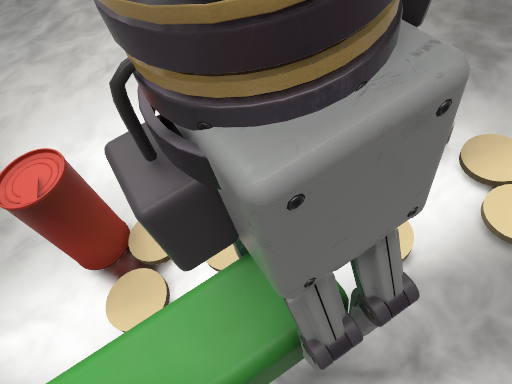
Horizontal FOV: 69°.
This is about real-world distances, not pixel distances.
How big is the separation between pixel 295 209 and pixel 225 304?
0.466 ft

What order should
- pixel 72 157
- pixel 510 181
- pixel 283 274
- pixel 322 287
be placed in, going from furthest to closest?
pixel 72 157 → pixel 510 181 → pixel 322 287 → pixel 283 274

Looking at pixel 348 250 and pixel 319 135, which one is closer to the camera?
pixel 319 135

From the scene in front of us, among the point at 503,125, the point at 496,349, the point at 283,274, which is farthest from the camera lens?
the point at 503,125

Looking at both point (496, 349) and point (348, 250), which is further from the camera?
point (496, 349)

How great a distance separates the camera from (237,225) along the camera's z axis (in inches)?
4.10

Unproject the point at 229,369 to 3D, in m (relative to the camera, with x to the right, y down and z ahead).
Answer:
(-0.013, 0.087, 0.184)

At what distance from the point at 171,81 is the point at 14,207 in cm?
27.9

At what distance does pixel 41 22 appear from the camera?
0.730m

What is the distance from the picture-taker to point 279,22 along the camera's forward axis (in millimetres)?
56

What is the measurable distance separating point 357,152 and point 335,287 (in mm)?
80

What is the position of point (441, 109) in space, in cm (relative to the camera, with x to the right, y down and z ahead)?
(3.9, -1.7, 7.8)

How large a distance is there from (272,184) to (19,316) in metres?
0.405

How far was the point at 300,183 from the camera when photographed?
0.069 meters

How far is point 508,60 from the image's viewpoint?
1.463 feet

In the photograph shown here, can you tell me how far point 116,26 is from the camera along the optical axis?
0.066 m

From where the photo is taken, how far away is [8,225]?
0.443 metres

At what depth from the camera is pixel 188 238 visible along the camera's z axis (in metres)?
0.104

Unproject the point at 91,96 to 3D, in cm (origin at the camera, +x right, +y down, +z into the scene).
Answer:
(-24.5, -14.2, 56.0)

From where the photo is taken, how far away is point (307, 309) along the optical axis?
5.16 inches

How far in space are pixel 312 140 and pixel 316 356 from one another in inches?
4.26

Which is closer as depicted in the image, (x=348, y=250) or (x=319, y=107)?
(x=319, y=107)

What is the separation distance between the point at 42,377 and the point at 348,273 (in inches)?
11.27
